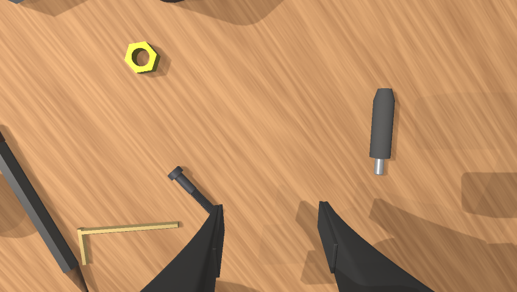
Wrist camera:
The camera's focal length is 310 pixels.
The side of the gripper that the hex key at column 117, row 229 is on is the left.
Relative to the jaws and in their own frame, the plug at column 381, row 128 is 0.069 meters to the right, 0.019 meters up and 0.056 meters forward.
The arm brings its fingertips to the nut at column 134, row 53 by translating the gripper 0.076 meters to the left, 0.060 meters up and 0.074 meters forward.
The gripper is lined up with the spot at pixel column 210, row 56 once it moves 0.032 meters to the left and 0.057 meters up.
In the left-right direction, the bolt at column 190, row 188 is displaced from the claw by 0.046 meters to the left.
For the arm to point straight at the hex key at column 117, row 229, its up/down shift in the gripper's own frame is 0.043 meters down.
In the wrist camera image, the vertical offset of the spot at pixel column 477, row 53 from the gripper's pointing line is 0.058 meters up.
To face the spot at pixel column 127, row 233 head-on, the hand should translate 0.089 meters to the left and 0.048 meters down.
